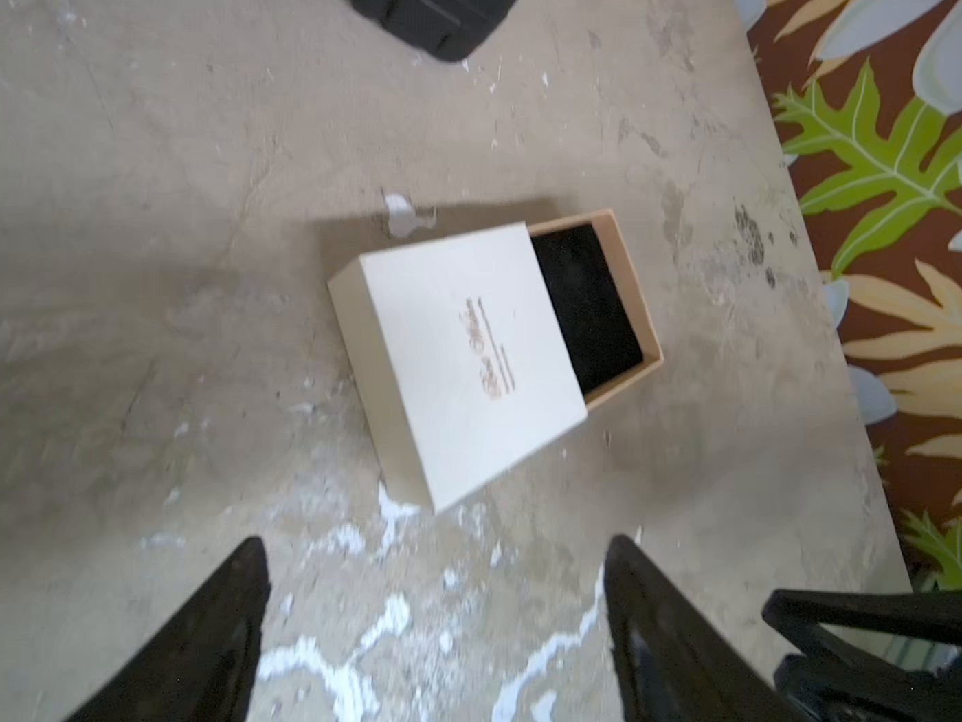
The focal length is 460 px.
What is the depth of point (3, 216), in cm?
14.4
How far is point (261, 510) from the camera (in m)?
0.166
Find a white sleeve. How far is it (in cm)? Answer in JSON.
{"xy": [467, 364], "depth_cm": 18.5}
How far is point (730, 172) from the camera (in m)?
0.455
